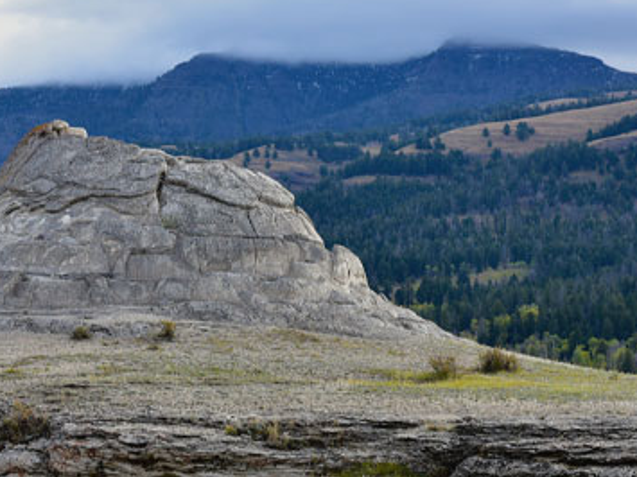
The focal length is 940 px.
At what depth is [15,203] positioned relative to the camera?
203 ft

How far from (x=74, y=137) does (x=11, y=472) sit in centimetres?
4233

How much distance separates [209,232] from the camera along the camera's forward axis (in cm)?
5850

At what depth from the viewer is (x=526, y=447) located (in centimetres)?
2702

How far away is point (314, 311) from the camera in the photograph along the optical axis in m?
54.9

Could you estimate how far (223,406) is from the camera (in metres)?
30.9

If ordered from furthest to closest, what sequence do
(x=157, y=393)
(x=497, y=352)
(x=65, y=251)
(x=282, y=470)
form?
(x=65, y=251), (x=497, y=352), (x=157, y=393), (x=282, y=470)

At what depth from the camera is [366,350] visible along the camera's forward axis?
4770 cm

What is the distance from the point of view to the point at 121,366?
39039 mm

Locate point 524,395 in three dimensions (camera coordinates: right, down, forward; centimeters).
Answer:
(755, 579, 3500)

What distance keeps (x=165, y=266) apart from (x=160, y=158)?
1026 cm

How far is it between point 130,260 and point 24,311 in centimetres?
749

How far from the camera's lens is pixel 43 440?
27.9 metres

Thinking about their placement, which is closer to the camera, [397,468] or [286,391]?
[397,468]

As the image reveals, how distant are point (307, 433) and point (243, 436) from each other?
1989 millimetres

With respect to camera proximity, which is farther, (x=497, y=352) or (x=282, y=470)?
(x=497, y=352)

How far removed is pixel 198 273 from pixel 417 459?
3039 cm

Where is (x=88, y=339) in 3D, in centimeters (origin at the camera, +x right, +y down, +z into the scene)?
(-1185, 523, 4746)

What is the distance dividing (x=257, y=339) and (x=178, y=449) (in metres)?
20.7

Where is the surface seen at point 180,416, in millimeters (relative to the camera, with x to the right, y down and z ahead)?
(-4332, 5599, 28972)

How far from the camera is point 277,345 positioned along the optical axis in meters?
46.8

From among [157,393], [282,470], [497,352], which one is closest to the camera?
[282,470]

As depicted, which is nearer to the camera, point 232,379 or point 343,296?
point 232,379
